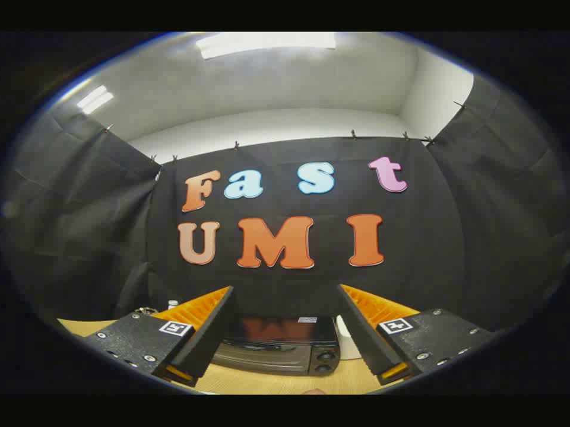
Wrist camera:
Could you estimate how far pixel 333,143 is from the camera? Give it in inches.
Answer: 51.8 inches
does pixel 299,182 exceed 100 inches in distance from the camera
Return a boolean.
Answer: false
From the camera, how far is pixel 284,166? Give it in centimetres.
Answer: 128.0 centimetres
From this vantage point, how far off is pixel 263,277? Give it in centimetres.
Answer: 101.7 centimetres
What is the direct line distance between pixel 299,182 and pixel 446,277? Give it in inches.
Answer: 46.4 inches
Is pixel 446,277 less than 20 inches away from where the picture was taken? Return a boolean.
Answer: false
